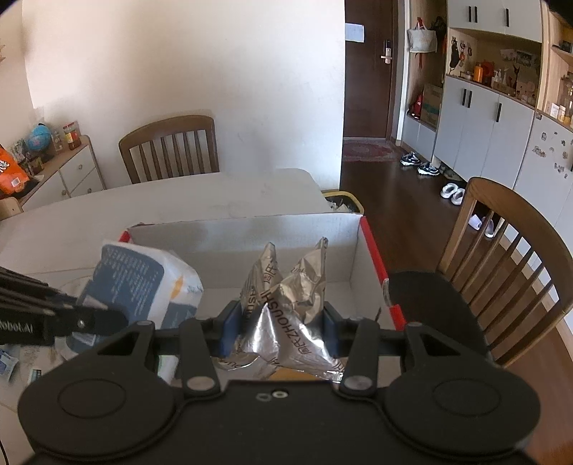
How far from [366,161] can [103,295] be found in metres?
2.603

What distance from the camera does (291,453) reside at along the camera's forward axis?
35 mm

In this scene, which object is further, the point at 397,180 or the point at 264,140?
the point at 397,180

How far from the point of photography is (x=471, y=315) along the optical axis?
614 mm

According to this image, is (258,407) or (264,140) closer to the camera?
(258,407)

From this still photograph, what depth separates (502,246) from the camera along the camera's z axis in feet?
4.628

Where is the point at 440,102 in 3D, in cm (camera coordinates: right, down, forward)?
(143.5, -127.0, 181.2)

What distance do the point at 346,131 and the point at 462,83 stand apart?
1.478 metres

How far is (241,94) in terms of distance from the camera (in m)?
1.056

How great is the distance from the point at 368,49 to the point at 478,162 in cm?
167.0

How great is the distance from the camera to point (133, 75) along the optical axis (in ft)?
2.967

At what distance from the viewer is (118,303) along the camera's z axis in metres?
0.158

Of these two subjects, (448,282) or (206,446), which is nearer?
(206,446)

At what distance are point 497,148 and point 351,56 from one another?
1756 mm

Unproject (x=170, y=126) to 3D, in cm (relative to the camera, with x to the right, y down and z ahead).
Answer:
(-48.9, -52.7, 104.3)

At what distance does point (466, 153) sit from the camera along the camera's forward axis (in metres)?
1.675

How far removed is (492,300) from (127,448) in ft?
2.653

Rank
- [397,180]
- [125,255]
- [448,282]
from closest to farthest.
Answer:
[125,255], [448,282], [397,180]

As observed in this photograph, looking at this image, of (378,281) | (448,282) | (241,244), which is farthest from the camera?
(448,282)

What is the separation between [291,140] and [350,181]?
1.053m

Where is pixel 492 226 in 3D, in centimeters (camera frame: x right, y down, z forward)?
(155.6, -12.8, 149.6)

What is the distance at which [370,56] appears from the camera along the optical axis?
7.246 feet

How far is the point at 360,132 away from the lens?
279.3 centimetres
